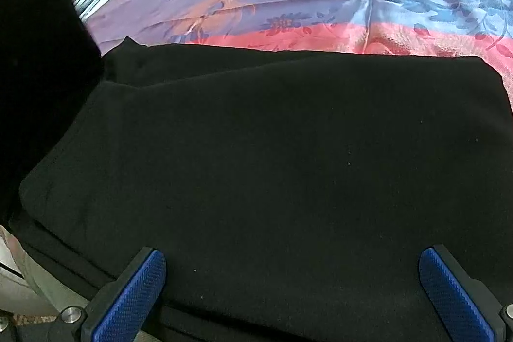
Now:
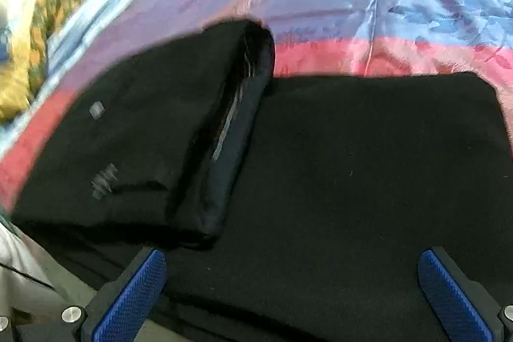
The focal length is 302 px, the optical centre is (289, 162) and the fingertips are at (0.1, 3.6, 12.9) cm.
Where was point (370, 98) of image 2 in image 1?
[369, 91]
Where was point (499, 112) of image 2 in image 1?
[504, 97]
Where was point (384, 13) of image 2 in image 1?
[380, 1]
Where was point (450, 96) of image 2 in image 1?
[451, 87]
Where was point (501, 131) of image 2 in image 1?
[505, 119]
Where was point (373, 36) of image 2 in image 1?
[370, 22]
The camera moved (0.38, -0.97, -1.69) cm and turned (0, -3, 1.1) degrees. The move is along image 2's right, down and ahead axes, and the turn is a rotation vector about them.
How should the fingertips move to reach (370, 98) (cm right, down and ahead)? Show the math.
In image 1: (369, 91)
Lens distortion: too large to triangulate
Depth by eye ≈ 17.0 cm
Right of the camera ≈ 4.7 cm
Down from the camera ≈ -3.8 cm
From the fingertips = (right, down, depth) - fingertips = (4.7, -3.8, 17.0) - (0.1, 3.6, 12.9) = (4.6, -7.4, 4.1) cm
If I closed now, would that point be between the fingertips? no
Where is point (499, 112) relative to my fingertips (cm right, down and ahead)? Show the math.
In image 1: (504, 97)
Lens distortion: too large to triangulate
Depth by eye ≈ 15.1 cm
Right of the camera ≈ 12.9 cm
Down from the camera ≈ -3.1 cm
From the fingertips = (right, down, depth) - fingertips = (12.9, -3.1, 15.1) - (0.1, 3.6, 12.9) = (12.8, -6.7, 2.2) cm
If I closed now, would that point be between the fingertips? no
